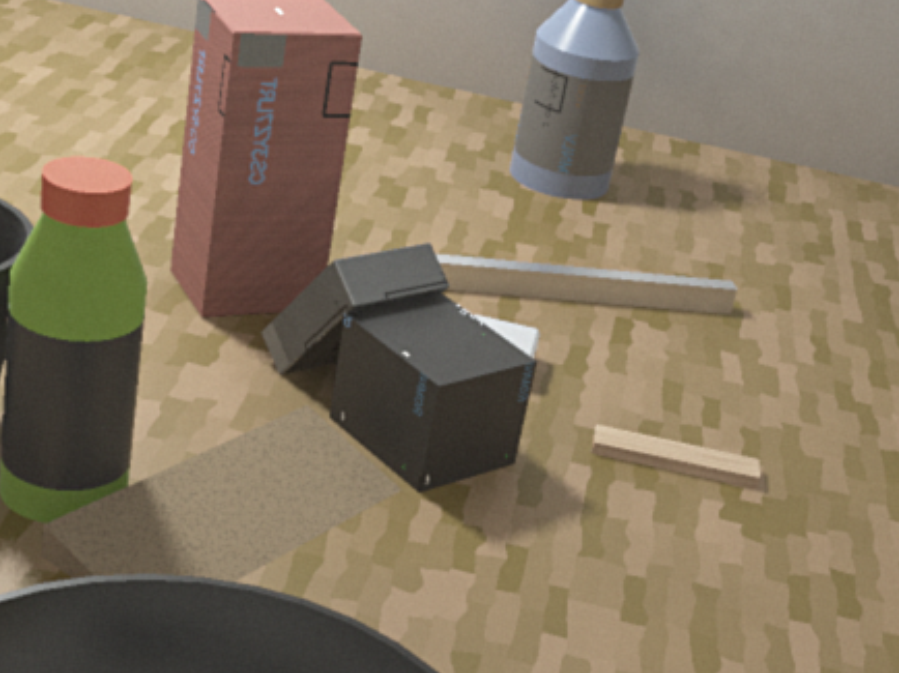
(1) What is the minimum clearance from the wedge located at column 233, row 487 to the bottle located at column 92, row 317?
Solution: 0.4 cm
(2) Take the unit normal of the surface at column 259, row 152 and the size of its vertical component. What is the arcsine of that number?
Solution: 0°
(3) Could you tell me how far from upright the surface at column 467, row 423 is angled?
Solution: 0°
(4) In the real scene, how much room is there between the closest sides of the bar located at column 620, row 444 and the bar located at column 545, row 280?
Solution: 13.3 cm
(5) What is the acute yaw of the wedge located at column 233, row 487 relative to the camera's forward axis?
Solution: 33°
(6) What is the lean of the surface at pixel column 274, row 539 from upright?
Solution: 76°
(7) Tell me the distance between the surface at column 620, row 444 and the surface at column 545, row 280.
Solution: 14.8 cm
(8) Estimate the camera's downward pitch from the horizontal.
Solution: 27°
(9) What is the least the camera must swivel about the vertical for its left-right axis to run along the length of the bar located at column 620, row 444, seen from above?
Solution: 8°
